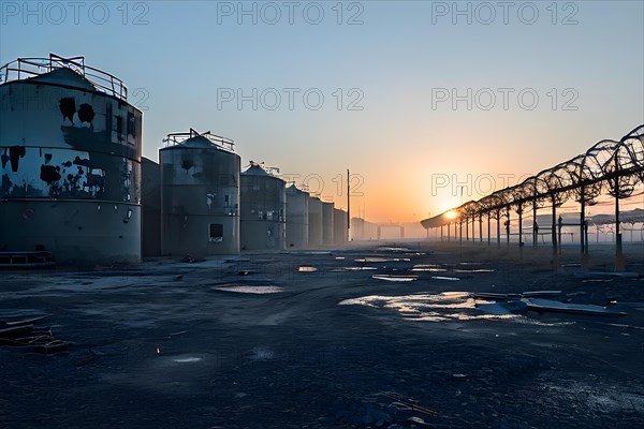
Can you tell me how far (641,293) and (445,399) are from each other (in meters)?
10.8

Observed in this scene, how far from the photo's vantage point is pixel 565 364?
621cm

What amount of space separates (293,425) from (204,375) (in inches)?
73.9

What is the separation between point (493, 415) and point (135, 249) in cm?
2421

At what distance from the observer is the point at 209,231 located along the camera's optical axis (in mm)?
36469

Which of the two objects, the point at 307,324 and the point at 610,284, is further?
the point at 610,284

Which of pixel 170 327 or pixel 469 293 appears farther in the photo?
pixel 469 293

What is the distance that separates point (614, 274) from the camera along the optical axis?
57.1 ft

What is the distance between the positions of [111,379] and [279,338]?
112 inches

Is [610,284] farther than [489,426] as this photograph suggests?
Yes

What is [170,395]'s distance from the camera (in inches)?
194

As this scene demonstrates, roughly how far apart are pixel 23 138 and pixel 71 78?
371 centimetres

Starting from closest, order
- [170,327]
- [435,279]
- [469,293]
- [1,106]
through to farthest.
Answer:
1. [170,327]
2. [469,293]
3. [435,279]
4. [1,106]

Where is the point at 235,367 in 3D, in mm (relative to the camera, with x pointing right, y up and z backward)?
(-1093, -1935, -5992)

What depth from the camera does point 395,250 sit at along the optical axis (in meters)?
56.0

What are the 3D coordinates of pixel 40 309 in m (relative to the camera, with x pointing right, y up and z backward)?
(-6.16, -2.08, -10.35)

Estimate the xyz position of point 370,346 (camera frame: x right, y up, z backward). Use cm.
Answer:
(73, -198, -707)

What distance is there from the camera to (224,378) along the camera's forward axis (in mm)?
5531

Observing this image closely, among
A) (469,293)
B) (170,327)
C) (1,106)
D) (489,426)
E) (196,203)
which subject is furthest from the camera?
(196,203)

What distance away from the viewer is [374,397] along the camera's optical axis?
15.8ft

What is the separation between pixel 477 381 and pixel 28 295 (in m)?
11.9

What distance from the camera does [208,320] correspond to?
943 cm

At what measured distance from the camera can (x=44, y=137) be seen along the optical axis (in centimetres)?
2209
